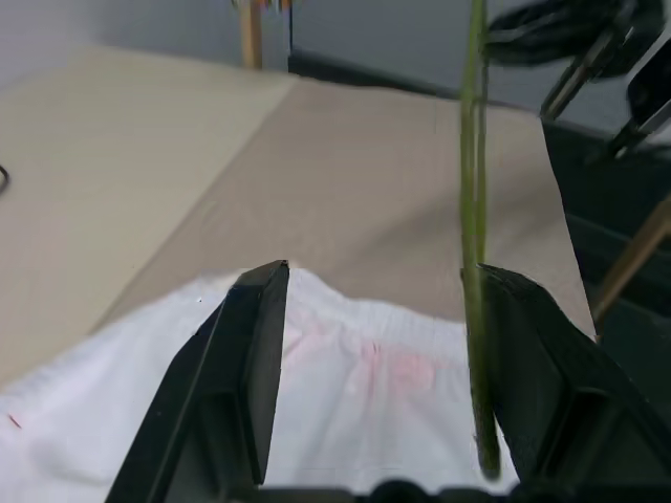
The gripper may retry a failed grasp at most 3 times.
Query: Find the depth of the spot at [206, 300]. Answer in cm. Format: JSON
Result: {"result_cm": 31.4}
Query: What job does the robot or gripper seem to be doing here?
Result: It seems to be handling a piece of white clothing or cloth laid on a table.
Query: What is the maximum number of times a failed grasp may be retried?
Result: 3 times
Query: Which is closer to the camera if you compare the spot at [360, 252] and the spot at [510, 29]? Format: JSON
Result: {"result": "spot at [510, 29]"}
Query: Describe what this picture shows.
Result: Two dark gripper fingers are over a white, gathered piece of fabric with pinkish stains on a beige table, with a long green strip by the right finger and blurry dark equipment in the background.
Query: Depth of the shorts at [346, 398] from the viewer? Answer in cm. Format: JSON
Result: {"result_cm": 28.4}
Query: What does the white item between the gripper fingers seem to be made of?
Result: Soft fabric
